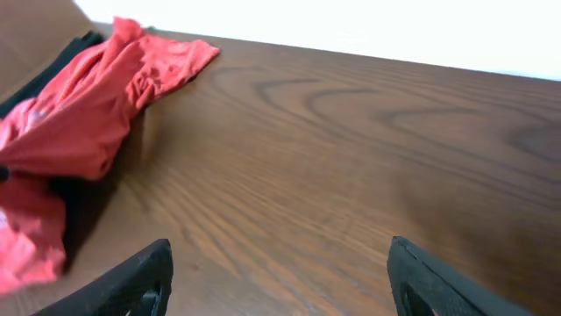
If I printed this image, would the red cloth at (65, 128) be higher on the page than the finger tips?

yes

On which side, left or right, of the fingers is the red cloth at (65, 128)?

left

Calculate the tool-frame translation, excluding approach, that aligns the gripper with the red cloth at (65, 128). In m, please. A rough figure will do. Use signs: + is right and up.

[-0.29, -0.05]

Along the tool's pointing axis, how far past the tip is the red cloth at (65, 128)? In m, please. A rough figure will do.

0.29

